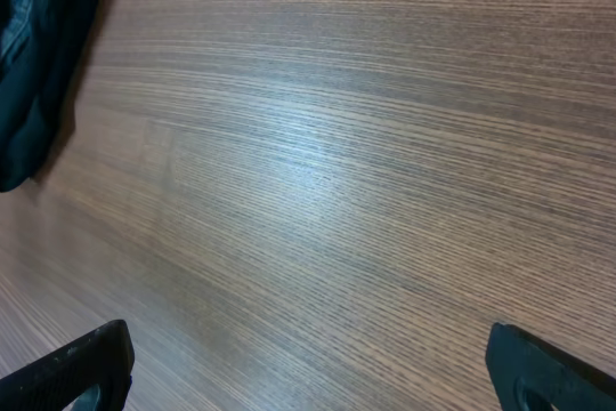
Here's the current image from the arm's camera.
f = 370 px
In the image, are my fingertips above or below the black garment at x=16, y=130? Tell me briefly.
In the image, the fingertips are below the black garment at x=16, y=130.

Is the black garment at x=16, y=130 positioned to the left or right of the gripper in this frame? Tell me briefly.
left

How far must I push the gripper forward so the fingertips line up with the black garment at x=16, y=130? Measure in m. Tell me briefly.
The black garment at x=16, y=130: 0.291 meters.

